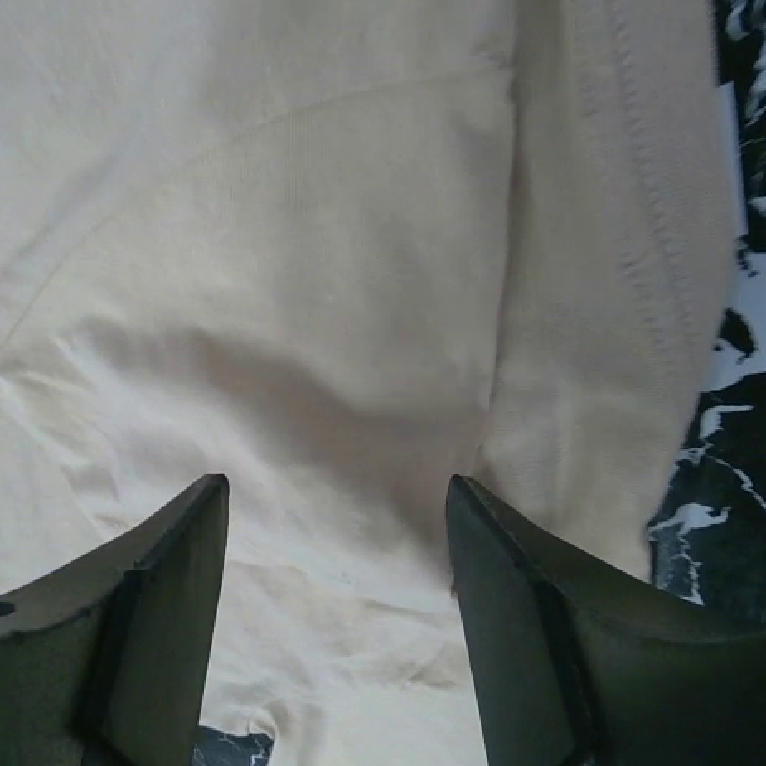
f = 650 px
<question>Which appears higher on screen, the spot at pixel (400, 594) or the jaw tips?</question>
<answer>In the photo, the jaw tips appear higher than the spot at pixel (400, 594).</answer>
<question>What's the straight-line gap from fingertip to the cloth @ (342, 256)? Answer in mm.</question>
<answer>I'd put it at 65 mm.</answer>
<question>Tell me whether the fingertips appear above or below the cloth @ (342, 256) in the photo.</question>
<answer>In the photo, the fingertips are below the cloth @ (342, 256).</answer>
